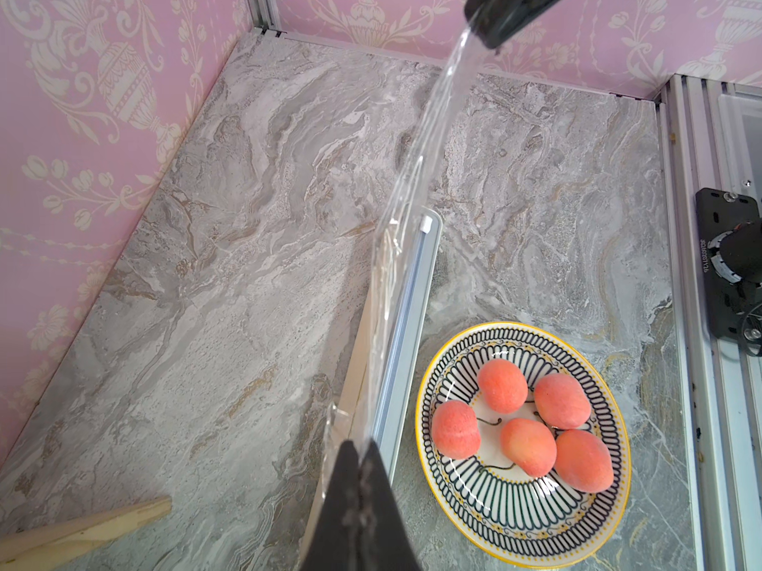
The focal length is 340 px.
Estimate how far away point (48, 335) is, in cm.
40.1
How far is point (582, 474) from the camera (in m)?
0.312
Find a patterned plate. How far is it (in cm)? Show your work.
Location: (536, 523)
Endpoints: (432, 490), (614, 399)
Size in the image = √((614 - 432)² + (490 - 399)²) = 203 px
Actual size ≈ 20.6 cm
Distance = focal length × actual size / size in the image = 340 × 20.6 / 203 = 34.5 cm
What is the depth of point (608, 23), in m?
0.526
